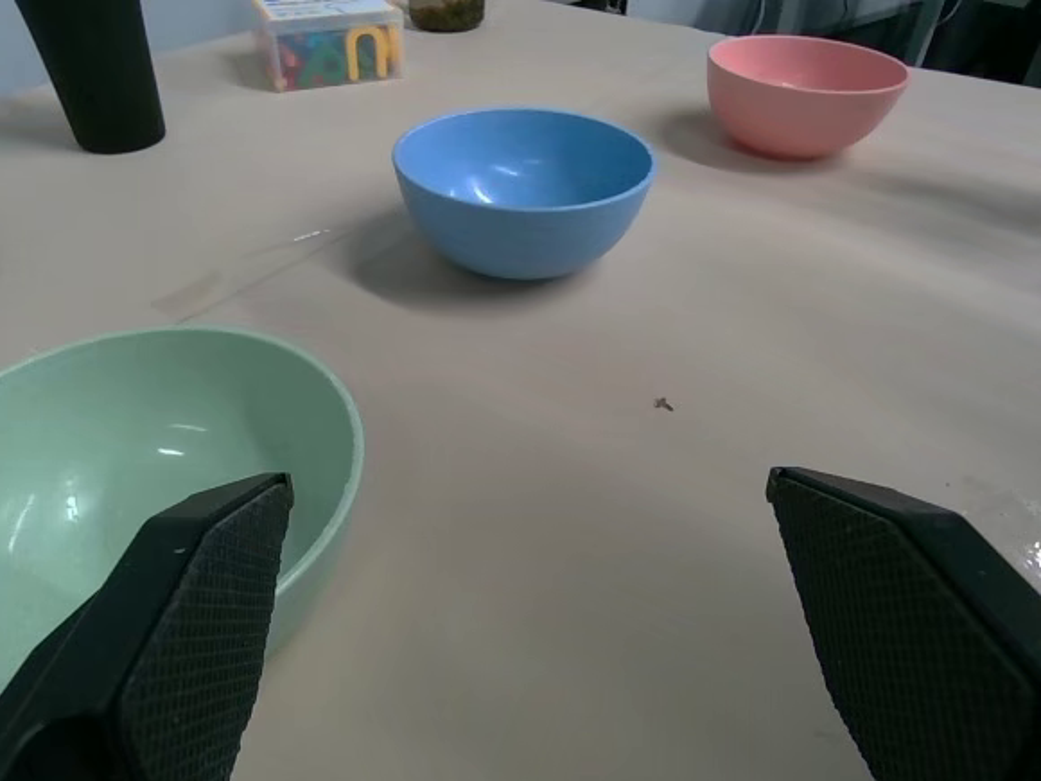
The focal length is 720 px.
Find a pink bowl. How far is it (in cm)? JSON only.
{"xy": [812, 94], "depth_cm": 43.1}
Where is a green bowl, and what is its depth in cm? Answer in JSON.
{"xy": [29, 480], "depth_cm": 23.8}
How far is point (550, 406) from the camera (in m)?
0.294
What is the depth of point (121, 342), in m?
0.243
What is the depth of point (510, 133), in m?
0.411
